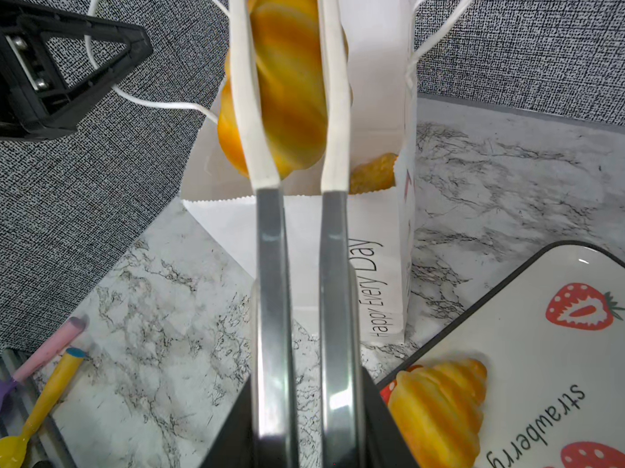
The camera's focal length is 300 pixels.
**Is it the case that point [172, 341] is closer to the camera than the croissant @ [439, 414]? Return a boolean.**
false

**What's the camera depth reading for point [56, 267] (cm)? Number only.**
53.0

**Give me the depth of the tray @ [592, 349]. Answer in cm. Number only.**
29.9

**If I'm looking through this camera, how far away is point [295, 400] (cm)? Number only.**
6.6

**Which is further into the scene, point [451, 133] or point [569, 262]?**
point [451, 133]

**Say the depth of point [149, 447]. Answer in cm. Number only.**
37.3

**Distance of point [100, 248] from the lens (cm)? Number only.**
57.7

**Could you work out the distance between the croissant @ [439, 414] and point [100, 248] (cm)? Number only.**
61.4

